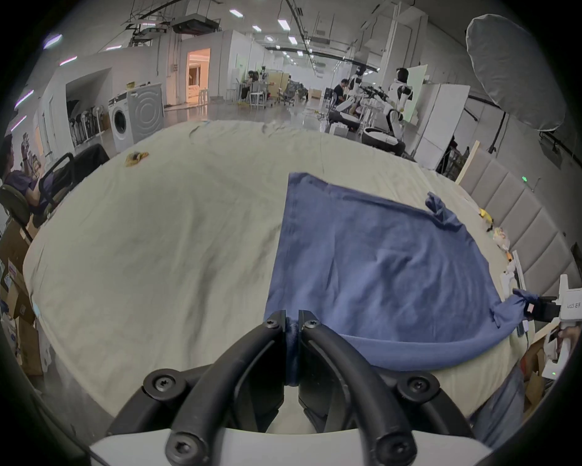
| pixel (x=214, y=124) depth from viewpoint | 75 cm. |
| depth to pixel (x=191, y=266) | 22 cm. |
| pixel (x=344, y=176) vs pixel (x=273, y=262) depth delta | 23 cm. |
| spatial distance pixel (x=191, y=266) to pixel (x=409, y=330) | 33 cm. |
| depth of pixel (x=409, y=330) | 19 cm. |
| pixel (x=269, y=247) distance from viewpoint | 26 cm. |
